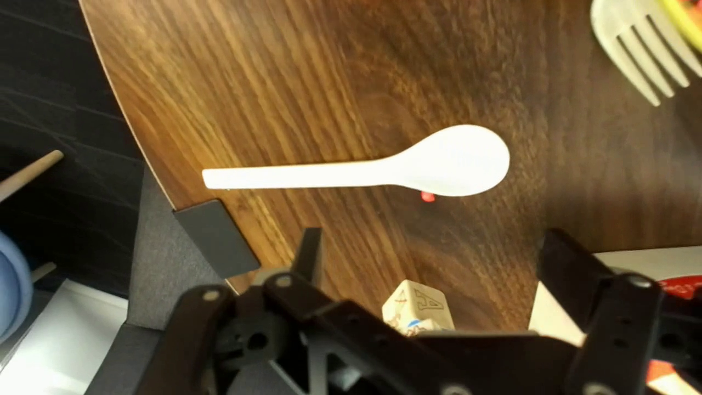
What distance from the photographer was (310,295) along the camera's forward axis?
10.9 centimetres

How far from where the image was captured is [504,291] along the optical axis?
0.251 meters

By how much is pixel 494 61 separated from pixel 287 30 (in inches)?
3.56

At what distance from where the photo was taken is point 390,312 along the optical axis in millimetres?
242

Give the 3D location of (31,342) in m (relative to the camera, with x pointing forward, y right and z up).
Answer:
(1.385, -1.109, -0.494)

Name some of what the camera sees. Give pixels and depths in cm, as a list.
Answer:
- white spoon (458,162): 18.9 cm

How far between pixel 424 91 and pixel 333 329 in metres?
0.127

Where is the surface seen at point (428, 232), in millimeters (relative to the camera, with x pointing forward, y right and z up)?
(224, 41, -19)

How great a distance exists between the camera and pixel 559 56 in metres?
0.177

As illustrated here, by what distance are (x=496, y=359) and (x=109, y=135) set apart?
4.485 ft

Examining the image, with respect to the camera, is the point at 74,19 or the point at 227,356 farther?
the point at 74,19

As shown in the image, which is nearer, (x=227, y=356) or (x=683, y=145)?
(x=227, y=356)

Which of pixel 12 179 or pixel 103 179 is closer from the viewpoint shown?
pixel 12 179

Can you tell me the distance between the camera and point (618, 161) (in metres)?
0.205

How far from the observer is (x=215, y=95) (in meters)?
0.180

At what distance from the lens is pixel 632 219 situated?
0.739ft

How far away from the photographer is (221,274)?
9.21 inches

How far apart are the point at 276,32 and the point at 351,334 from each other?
0.131 metres
